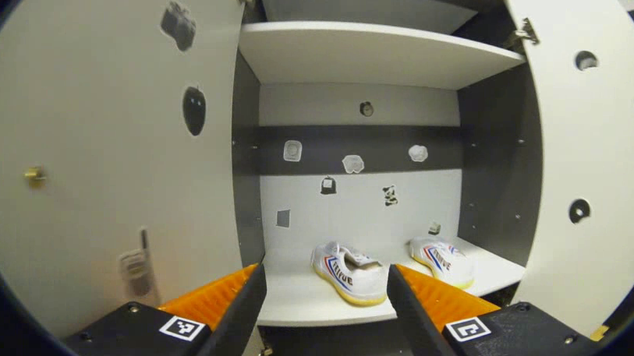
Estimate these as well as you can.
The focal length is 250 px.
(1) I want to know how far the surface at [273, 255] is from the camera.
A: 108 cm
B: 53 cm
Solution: B
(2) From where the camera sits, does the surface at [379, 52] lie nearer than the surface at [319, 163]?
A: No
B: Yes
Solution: B
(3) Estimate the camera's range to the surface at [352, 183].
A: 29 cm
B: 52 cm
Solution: B
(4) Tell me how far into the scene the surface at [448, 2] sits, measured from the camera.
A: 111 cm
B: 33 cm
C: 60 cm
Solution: B
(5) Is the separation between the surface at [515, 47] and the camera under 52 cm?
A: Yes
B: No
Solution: A
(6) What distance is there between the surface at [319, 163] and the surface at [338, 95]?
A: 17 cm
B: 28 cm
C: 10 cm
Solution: A
